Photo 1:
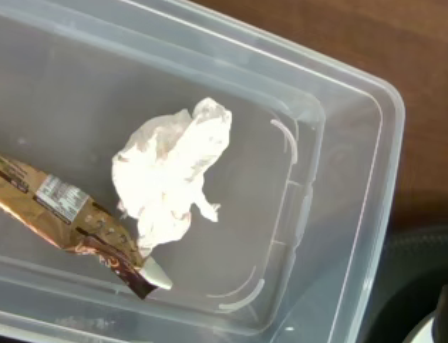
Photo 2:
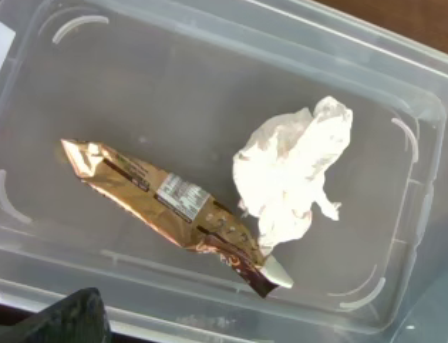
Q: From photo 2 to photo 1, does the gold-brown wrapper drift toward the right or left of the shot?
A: left
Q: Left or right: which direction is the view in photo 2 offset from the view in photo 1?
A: left
